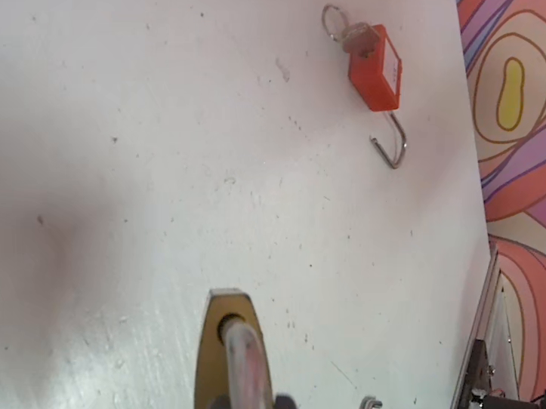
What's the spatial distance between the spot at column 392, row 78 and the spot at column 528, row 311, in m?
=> 0.611 meters
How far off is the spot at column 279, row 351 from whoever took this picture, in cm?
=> 25.5 centimeters
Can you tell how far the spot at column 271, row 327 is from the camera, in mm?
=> 249 millimeters
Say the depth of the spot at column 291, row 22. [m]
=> 0.273 meters
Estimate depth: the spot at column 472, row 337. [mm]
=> 619 millimeters
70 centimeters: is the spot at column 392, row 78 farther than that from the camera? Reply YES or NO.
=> NO
